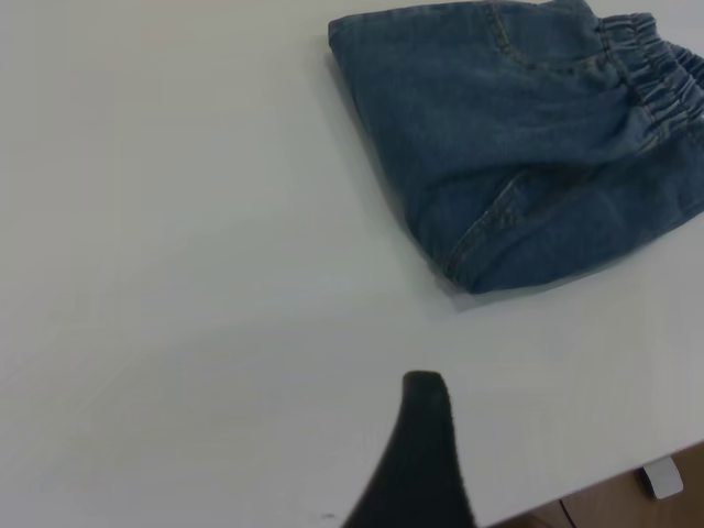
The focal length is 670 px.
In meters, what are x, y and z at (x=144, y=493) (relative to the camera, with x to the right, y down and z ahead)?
(-0.125, 0.128, 0.395)

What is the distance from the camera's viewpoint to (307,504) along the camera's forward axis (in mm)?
402

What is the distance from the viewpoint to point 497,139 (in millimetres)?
485

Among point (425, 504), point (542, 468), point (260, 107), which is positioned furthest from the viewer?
point (260, 107)

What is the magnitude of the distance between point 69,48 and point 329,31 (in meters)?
0.208

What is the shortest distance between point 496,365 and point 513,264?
0.071 meters

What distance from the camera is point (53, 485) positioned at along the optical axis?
39.2cm

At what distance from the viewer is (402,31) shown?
1.747ft

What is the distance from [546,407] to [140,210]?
311 mm

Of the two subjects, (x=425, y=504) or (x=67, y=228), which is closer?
(x=425, y=504)

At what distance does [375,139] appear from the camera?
0.505 meters

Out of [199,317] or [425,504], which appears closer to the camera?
[425,504]

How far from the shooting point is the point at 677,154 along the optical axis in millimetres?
512

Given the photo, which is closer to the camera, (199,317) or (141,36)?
(199,317)

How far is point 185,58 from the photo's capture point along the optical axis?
0.551 metres

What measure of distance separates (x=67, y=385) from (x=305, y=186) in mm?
212

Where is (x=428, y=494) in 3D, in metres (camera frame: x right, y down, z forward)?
(0.009, 0.028, 0.086)

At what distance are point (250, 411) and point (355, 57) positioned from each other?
0.925 feet

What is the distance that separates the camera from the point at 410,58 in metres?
0.521

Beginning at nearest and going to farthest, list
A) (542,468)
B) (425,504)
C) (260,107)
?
(425,504), (542,468), (260,107)

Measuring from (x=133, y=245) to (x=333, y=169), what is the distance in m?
0.156

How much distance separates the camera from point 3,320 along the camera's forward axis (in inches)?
17.12

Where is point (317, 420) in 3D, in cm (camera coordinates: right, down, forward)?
(-2.6, 9.3, 42.5)
